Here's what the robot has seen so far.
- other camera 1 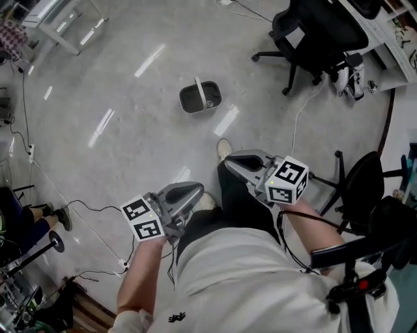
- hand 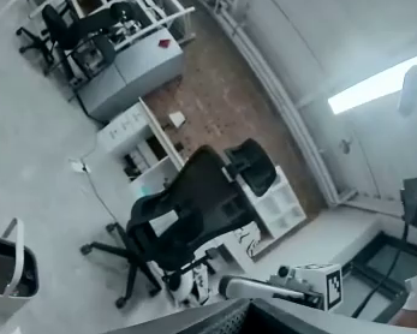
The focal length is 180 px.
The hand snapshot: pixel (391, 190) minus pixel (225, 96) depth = -4.1 ft
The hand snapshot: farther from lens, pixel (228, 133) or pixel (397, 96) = pixel (228, 133)
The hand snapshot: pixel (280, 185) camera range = 8.5 ft
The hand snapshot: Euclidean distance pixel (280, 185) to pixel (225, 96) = 5.4 ft
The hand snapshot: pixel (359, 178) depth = 7.2 ft
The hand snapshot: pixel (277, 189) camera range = 8.5 ft
